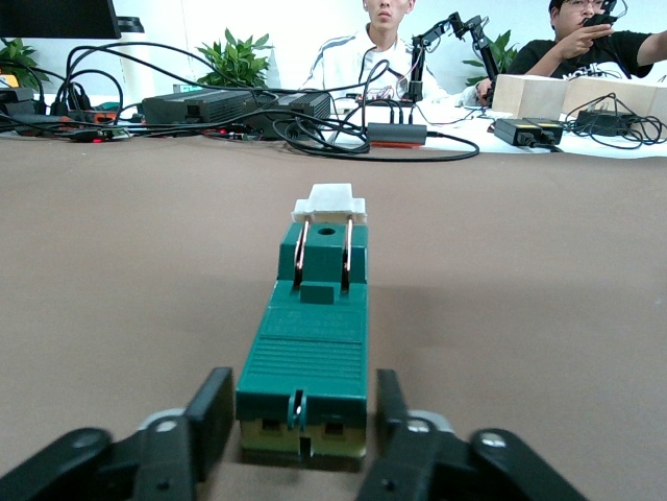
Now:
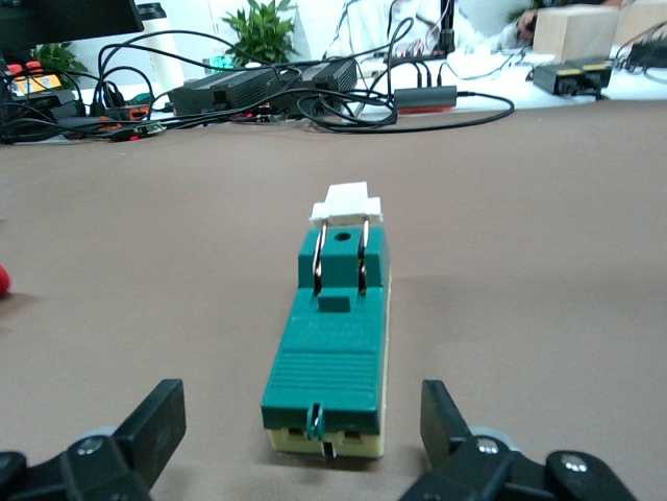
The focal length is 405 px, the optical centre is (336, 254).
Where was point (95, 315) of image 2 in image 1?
[38, 303]
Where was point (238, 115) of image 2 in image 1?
[210, 130]
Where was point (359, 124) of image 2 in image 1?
[333, 150]
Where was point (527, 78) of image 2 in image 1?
[489, 130]
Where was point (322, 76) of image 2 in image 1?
[299, 103]
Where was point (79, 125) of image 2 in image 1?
[37, 122]
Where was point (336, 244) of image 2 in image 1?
[320, 238]
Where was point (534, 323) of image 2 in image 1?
[511, 333]
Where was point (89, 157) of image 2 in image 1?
[44, 153]
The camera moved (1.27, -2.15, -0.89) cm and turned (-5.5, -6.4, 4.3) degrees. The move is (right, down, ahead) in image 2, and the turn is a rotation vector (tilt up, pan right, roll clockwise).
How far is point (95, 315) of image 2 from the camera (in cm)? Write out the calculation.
Same point in image 1: (38, 303)
Lens distortion: small
Without the rotation = (38, 303) rotated by (5.5, 6.4, -4.3) degrees = (108, 281)
Shift in y = 281 - 315 = -34 px
Pixels from centre = 281 - 254 = 27 px
Depth = (focal length × move down - pixels from centre × move ahead) / shift = (405 × (-2.15) - 27 × (-0.89)) / (-34) = (-870.75 - (-24.03)) / (-34) = -846.72 / (-34) = 24.9 cm
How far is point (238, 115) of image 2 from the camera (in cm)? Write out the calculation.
Same point in image 1: (210, 130)
Lens distortion: small
Without the rotation = (210, 130) rotated by (5.5, 6.4, -4.3) degrees = (245, 99)
Shift in y = 99 - 115 = -16 px
Pixels from centre = 99 - 254 = -155 px
Depth = (focal length × move down - pixels from centre × move ahead) / shift = (405 × (-2.15) - (-155) × (-0.89)) / (-16) = (-870.75 - 137.95) / (-16) = -1008.7 / (-16) = 63.0 cm
